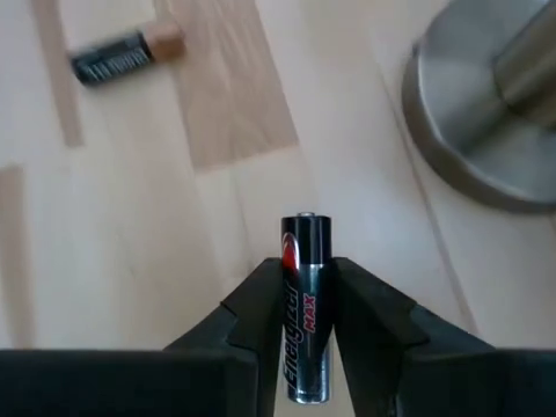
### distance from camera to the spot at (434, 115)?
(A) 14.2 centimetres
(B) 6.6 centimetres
A

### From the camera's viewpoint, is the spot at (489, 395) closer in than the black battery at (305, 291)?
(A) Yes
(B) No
A

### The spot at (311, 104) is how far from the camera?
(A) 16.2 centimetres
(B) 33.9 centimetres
A

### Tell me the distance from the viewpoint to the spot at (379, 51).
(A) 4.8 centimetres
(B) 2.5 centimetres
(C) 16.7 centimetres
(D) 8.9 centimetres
C

